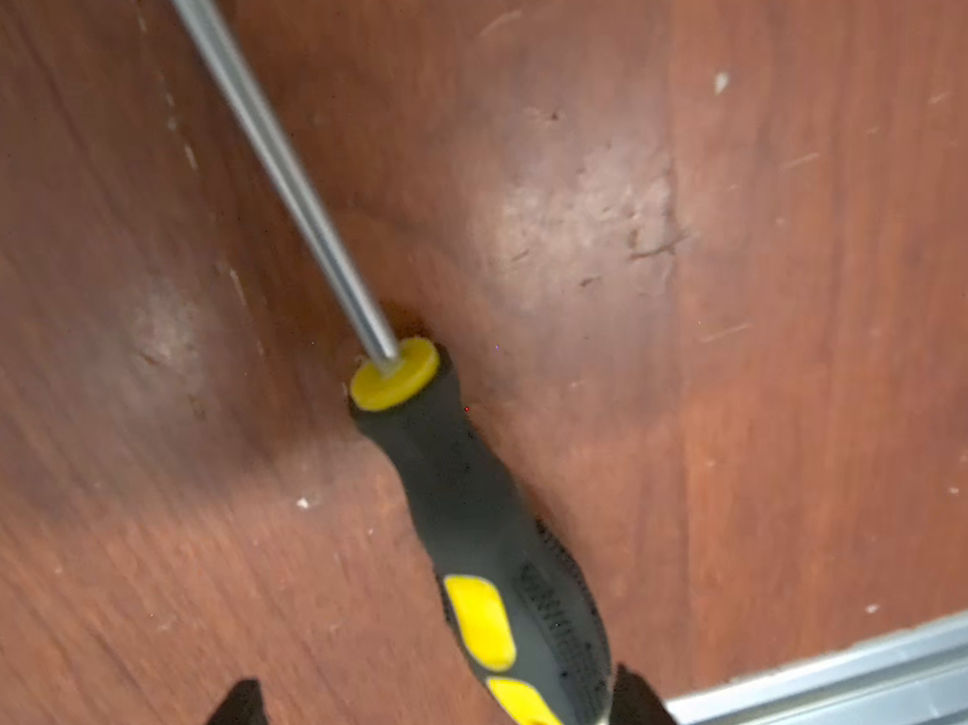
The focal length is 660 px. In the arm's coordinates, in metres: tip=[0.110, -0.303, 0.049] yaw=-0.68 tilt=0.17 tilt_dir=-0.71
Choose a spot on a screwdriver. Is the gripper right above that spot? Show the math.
Screwdriver: pixel (512, 587)
Going straight down, the gripper lands at: (429, 577)
Error right in the picture ≈ 0.014 m
Error up in the picture ≈ 0.001 m
Picture right, in the arm's axes = (cos(yaw), sin(yaw)) = (cos(-0.68), sin(-0.68)) = (0.778, -0.629)
Picture up, in the arm's axes = (-sin(yaw), cos(yaw)) = (0.629, 0.778)
Move = error right × picture right + error up × picture up = 0.014 × (0.778, -0.629) + 0.001 × (0.629, 0.778) = (0.012, -0.008) m
Target = tip + move = (0.110, -0.303) + (0.012, -0.008) = (0.122, -0.311) m
Length of the move = √(0.012² + (-0.008)²) = 0.014 m
Lined up (within 0.02 m)? 0.014 < 0.02, so yes
